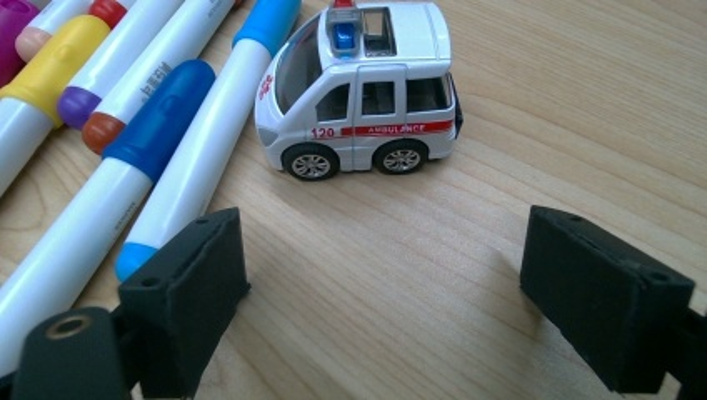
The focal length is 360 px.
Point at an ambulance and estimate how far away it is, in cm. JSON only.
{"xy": [362, 92], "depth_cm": 9.5}
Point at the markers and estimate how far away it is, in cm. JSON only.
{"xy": [125, 125], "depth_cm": 11.5}
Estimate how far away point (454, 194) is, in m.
0.117
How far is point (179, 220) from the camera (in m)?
0.102
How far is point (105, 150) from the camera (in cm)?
11.0
